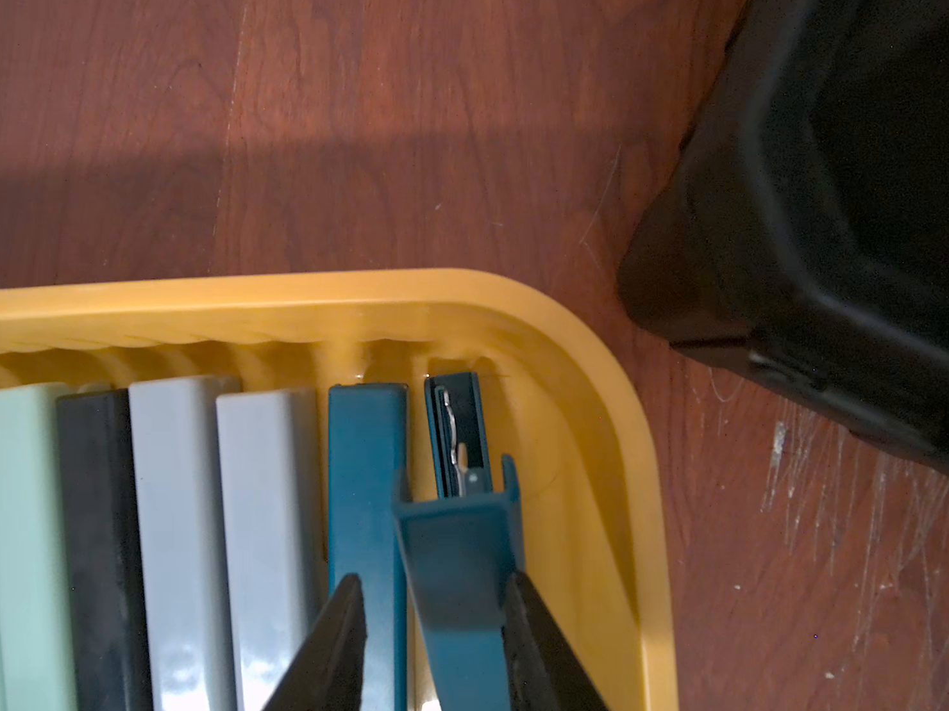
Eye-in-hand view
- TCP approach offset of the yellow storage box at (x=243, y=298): 4.4 cm
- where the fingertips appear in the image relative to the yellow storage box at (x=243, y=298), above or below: below
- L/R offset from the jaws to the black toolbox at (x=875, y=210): 5.7 cm right
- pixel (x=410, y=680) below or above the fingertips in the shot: below
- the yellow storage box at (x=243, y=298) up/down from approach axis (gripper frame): 5.0 cm up
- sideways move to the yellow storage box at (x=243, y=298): 5.2 cm left
